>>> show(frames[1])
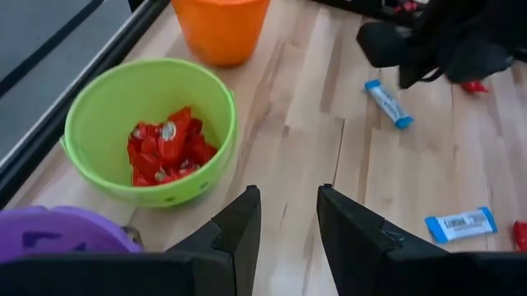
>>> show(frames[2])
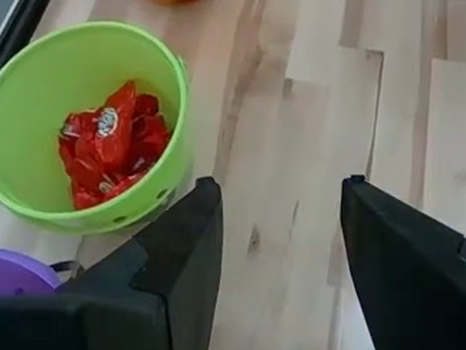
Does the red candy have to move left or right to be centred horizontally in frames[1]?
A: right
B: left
A
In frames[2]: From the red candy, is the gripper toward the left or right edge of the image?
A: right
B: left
A
